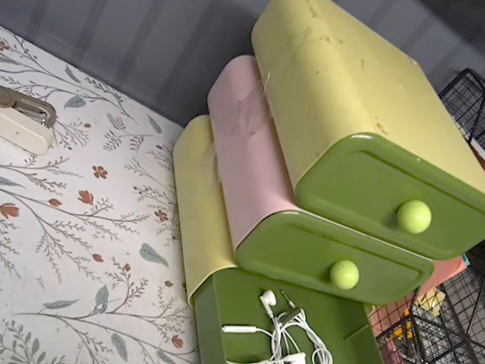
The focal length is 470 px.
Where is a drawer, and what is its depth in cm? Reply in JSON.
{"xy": [376, 151], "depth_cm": 31.2}
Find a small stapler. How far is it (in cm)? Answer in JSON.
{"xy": [16, 116], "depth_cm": 42.4}
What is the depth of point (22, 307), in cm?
34.6
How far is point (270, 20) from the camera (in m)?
0.420
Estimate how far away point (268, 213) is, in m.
0.350
